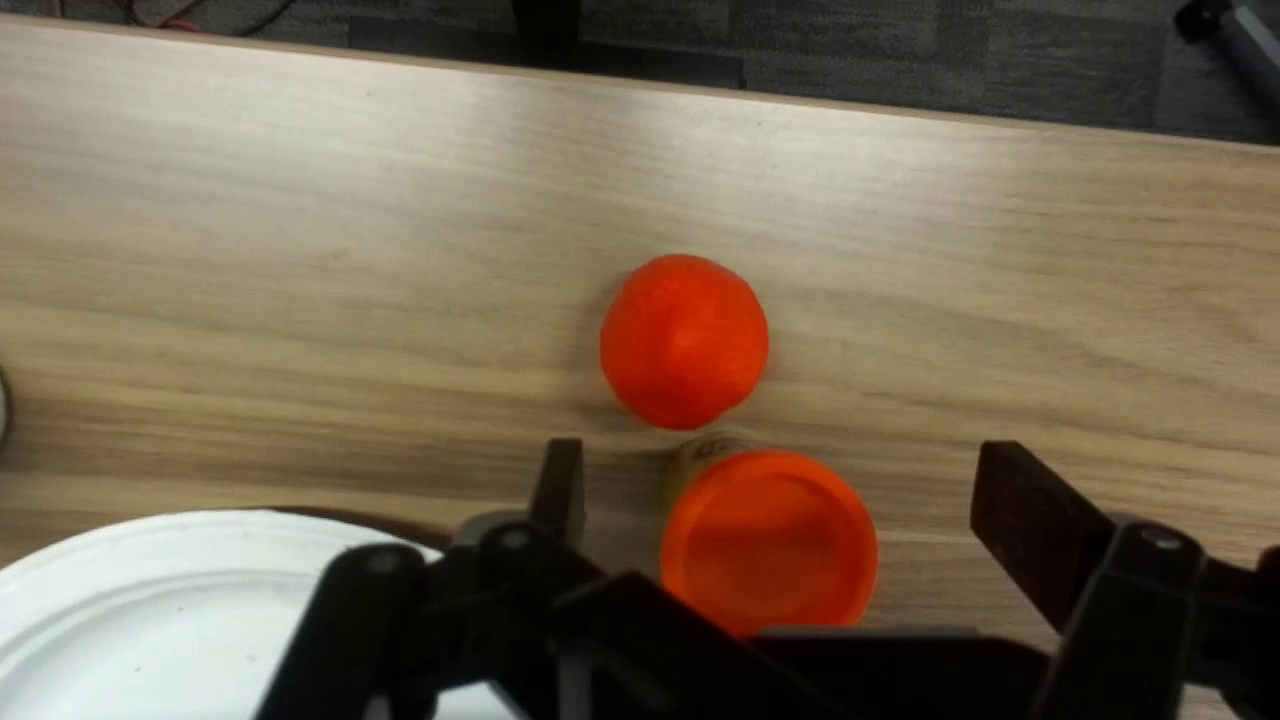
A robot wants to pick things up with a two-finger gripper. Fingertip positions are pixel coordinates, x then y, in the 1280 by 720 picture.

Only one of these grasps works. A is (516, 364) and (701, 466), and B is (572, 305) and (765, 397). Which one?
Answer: B

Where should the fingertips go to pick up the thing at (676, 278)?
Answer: [[585, 282], [765, 393]]

